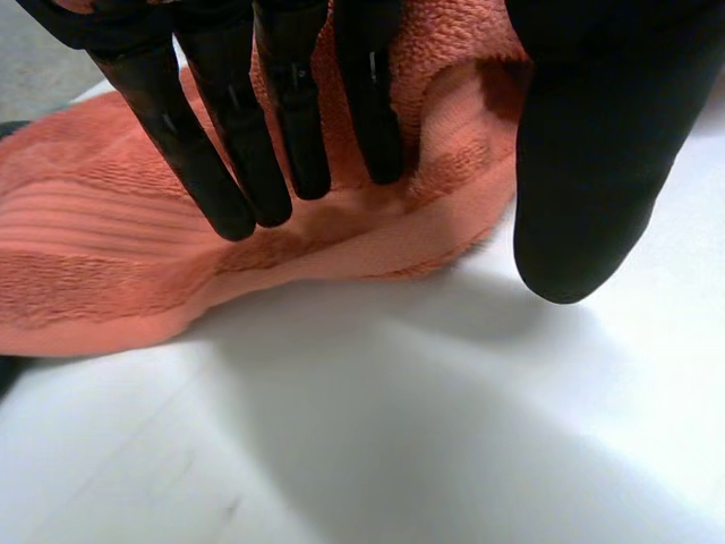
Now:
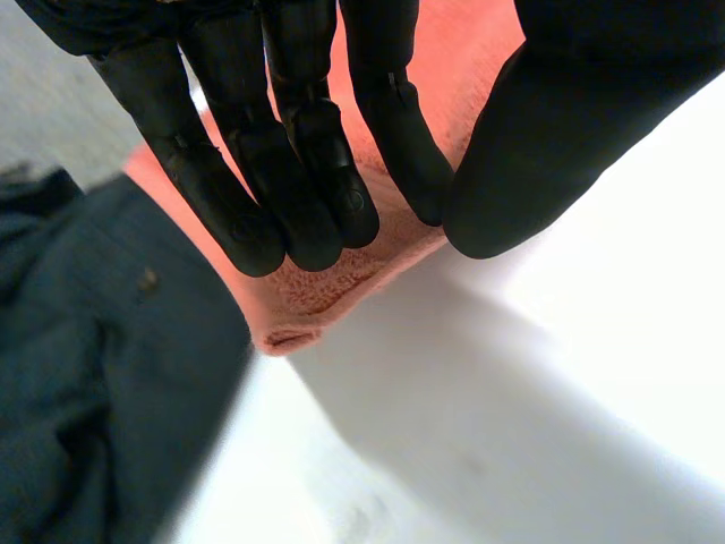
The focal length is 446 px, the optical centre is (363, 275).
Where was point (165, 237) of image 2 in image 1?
out of view
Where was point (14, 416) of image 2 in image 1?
out of view
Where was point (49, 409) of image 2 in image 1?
out of view
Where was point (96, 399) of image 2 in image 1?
out of view
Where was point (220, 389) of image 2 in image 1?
out of view
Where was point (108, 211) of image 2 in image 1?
out of view
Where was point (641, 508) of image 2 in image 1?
out of view
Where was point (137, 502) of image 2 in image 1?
out of view
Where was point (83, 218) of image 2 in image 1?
out of view
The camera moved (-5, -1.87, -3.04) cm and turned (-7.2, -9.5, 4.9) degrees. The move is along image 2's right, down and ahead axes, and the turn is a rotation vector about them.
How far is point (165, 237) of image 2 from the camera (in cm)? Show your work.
Same point in image 1: out of view, so can't triangulate
Depth by eye: about 29.7 cm
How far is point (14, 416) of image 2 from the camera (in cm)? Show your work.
Same point in image 1: out of view, so can't triangulate
Depth by eye: about 22.1 cm
